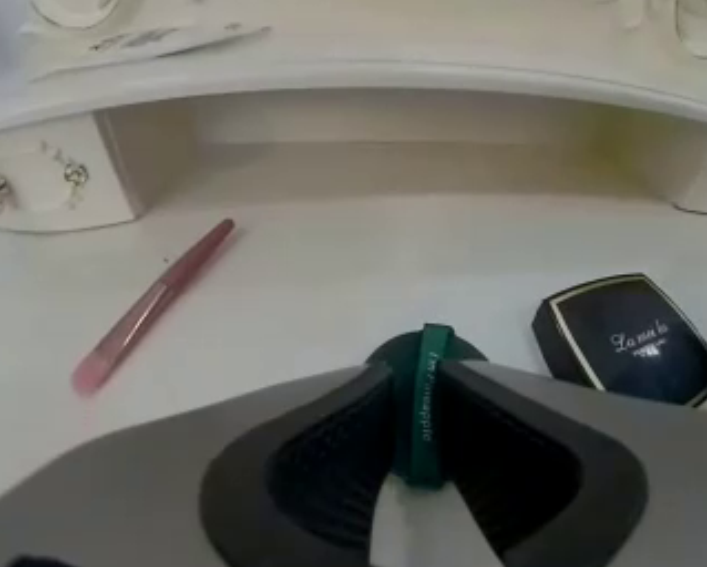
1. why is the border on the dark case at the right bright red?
it isn't red, it's gold
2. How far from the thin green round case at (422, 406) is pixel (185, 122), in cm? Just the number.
24.8
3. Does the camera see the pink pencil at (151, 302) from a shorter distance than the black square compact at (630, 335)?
No.
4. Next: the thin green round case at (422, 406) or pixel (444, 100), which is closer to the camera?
thin green round case at (422, 406)
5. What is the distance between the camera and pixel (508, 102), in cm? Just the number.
22.7
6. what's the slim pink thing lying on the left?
a makeup brush
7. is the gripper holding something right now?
yes, it has a green item between its fingers.
